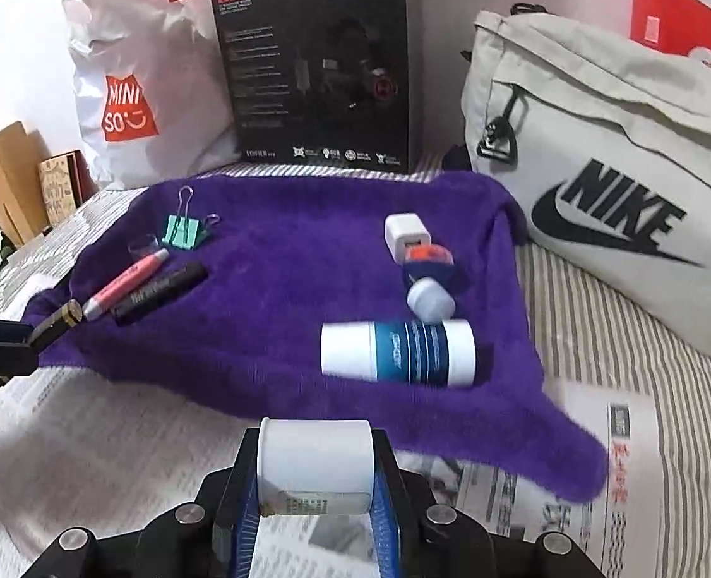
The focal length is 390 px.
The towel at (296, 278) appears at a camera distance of 0.275 m.
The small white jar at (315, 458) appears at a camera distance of 0.093 m.
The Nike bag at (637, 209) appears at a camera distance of 0.218 m.
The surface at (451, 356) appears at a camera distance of 0.178 m.
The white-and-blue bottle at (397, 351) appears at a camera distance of 0.179 m.
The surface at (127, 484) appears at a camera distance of 0.160 m.
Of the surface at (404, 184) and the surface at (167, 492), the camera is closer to the surface at (167, 492).
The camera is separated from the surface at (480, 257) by 0.278 m.
